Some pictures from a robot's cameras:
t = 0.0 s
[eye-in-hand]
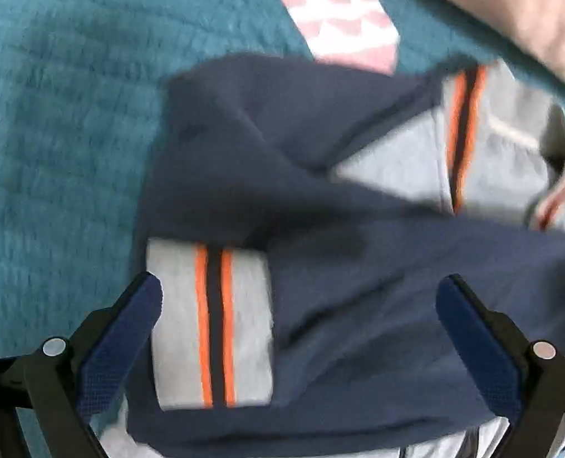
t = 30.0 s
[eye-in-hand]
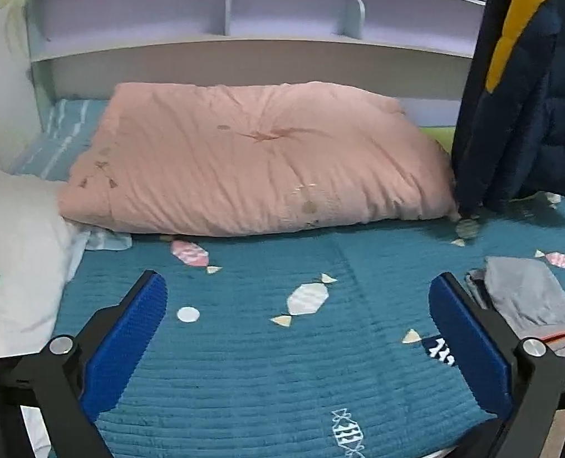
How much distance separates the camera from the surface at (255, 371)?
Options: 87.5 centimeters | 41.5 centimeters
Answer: 41.5 centimeters
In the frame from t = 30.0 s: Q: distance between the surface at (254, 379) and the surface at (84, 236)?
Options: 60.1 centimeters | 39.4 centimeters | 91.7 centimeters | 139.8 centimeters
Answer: 39.4 centimeters
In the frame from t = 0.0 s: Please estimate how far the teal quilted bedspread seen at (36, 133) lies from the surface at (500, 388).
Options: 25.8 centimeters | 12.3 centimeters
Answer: 25.8 centimeters
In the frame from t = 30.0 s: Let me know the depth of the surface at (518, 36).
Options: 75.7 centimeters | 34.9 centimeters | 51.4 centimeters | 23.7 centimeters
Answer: 34.9 centimeters
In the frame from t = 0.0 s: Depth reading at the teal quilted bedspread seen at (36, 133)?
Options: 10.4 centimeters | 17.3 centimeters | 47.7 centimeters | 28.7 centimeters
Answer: 17.3 centimeters
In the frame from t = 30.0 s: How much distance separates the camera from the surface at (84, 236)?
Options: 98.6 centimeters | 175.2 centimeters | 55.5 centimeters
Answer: 55.5 centimeters
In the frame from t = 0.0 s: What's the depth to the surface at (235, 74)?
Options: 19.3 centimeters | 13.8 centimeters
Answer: 19.3 centimeters
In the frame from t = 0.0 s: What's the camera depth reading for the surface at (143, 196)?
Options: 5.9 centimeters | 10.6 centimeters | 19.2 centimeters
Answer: 19.2 centimeters
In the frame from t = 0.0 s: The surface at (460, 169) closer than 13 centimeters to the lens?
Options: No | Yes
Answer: No
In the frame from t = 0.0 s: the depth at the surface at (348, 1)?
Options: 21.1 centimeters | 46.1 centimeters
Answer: 21.1 centimeters
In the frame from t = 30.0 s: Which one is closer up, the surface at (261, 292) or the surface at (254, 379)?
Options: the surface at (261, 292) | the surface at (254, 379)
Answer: the surface at (254, 379)
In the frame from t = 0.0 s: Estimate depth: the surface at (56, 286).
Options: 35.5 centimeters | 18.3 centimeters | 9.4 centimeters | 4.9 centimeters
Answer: 18.3 centimeters
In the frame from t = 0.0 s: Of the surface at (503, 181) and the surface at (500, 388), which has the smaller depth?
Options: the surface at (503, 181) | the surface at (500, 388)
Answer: the surface at (500, 388)
